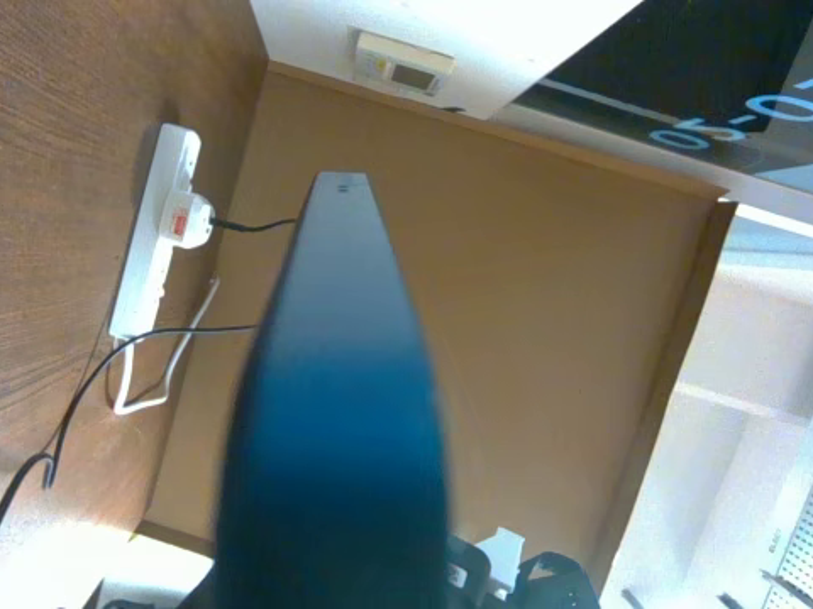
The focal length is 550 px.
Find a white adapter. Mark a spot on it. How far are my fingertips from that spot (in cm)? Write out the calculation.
Where the fingertips would meet: at (330, 500), depth ≈ 9.5 cm
White adapter: at (175, 210), depth ≈ 49.8 cm
Forward = object depth − fingertip depth = 49.8 − 9.5 = 40.3 cm
Right of the fingertips ≈ -14.4 cm
Down from the fingertips ≈ -12.0 cm
Total distance = √(forward² + right² + down²) = √(40.3² + (-14.4)² + (-12.0)²) = 44.4 cm
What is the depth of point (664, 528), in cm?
215.6
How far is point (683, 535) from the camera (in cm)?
216.3
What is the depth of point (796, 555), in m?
2.043
